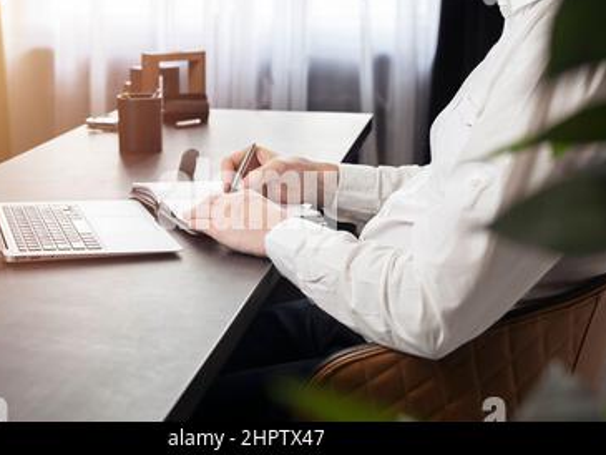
> distance camera the pen holder at (140,123)
A: 4.54 metres
B: 2.26 metres
C: 1.13 metres
B
> From where this photo was taken, how far away is the open notebook at (188,200)?
A: 1.91 metres
B: 3.53 metres
A
> Measured from the camera, is point (326,372) farther than the shirt cuff at (354,195)?
A: Yes
B: No
B
> Let me check the distance from the open notebook at (188,200) to the laptop keyboard at (50,229).
A: 0.99 metres
B: 0.22 metres
C: 0.36 metres
D: 0.60 metres
B
> depth from camera for the laptop keyboard at (50,229)
A: 0.18 metres
B: 0.83 metres
C: 0.39 metres
D: 1.78 metres
D
> What's the camera depth reading for the laptop at (52,216)?
A: 4.79 metres
B: 7.73 metres
C: 1.84 metres
D: 2.97 metres
C
> Give me the range from the camera to point (442,377).
A: 1.52 metres
B: 2.40 metres
A
> depth from camera for point (590,301)
A: 0.91 metres
B: 0.55 metres
C: 2.47 metres
D: 1.50 metres
D
